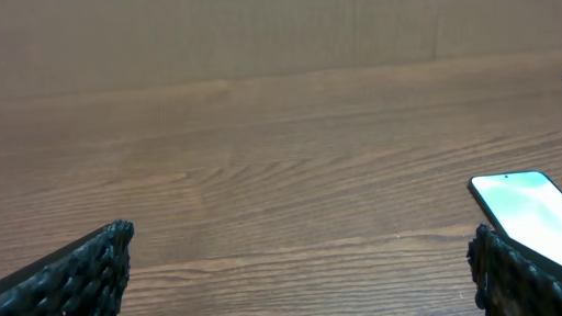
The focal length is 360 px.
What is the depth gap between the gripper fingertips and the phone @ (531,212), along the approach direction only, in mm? 170 mm
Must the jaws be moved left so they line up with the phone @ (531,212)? no
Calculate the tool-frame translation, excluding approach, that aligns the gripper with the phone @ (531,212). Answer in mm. right 195 mm, down 135 mm
